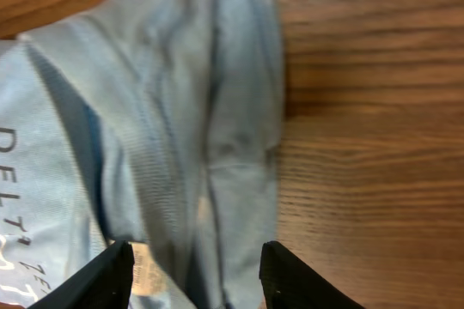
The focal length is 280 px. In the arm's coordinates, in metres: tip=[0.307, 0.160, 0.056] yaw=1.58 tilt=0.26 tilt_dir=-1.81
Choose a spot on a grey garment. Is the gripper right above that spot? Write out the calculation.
Grey garment: pixel (134, 89)
Where the gripper would land: (212, 210)
Gap right in the image ≈ -0.027 m
Gap up in the image ≈ 0.052 m
Image right, in the arm's axes = (cos(yaw), sin(yaw)) = (cos(1.58), sin(1.58)) = (-0.009, 1.000)
Image up, in the arm's axes = (-sin(yaw), cos(yaw)) = (-1.000, -0.009)
Move = gap right · image right + gap up · image up = -0.027 · (-0.009, 1.000) + 0.052 · (-1.000, -0.009) = (-0.052, -0.027) m
New position = tip + move = (0.307, 0.160) + (-0.052, -0.027) = (0.255, 0.133) m
Distance to move = √((-0.052)² + (-0.027)²) = 0.059 m
Lined up (within 0.02 m)? 0.059 ≥ 0.02, so no
